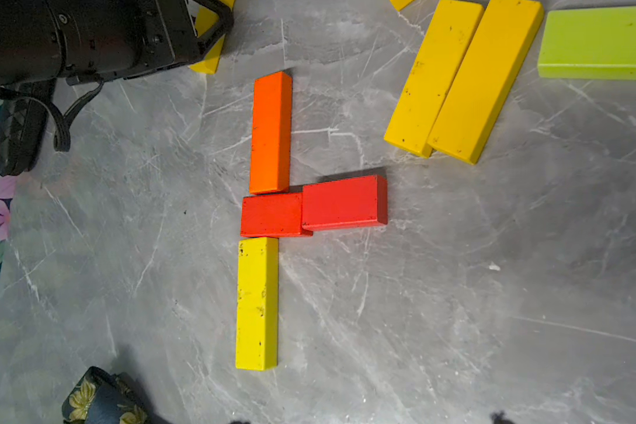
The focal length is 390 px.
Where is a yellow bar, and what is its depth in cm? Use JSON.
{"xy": [455, 19], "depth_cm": 24.1}
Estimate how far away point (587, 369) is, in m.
0.196
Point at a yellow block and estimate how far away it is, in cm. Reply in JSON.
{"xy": [501, 39], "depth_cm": 22.4}
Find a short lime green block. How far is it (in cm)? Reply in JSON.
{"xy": [599, 44], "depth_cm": 20.2}
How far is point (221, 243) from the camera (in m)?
0.335
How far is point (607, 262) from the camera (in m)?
0.197
